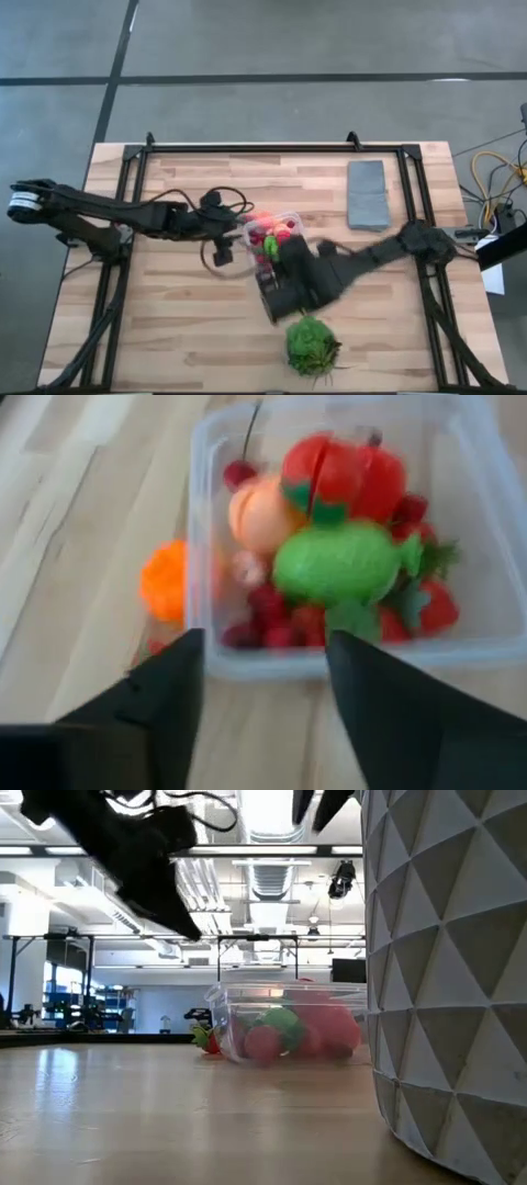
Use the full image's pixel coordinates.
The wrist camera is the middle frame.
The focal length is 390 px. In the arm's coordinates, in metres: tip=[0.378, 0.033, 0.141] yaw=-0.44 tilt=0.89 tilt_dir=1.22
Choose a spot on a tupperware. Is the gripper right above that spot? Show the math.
Tupperware: pixel (493, 617)
Where the gripper would land: (277, 727)
Offset right in the picture ≈ 0.135 m
Offset up in the picture ≈ 0.059 m
Picture right, in the arm's axes = (cos(yaw), sin(yaw)) = (cos(-0.44), sin(-0.44)) = (0.905, -0.426)
Picture up, in the arm's axes = (-sin(yaw), cos(yaw)) = (0.426, 0.905)
Move = offset right · picture right + offset up · picture up = 0.135 · (0.905, -0.426) + 0.059 · (0.426, 0.905) = (0.147, -0.004) m
New position = tip + move = (0.378, 0.033) + (0.147, -0.004) = (0.525, 0.029) m
Length of the move = √(0.147² + (-0.004)²) = 0.147 m
Lined up (within 0.02 m)? 0.147 ≥ 0.02, so no
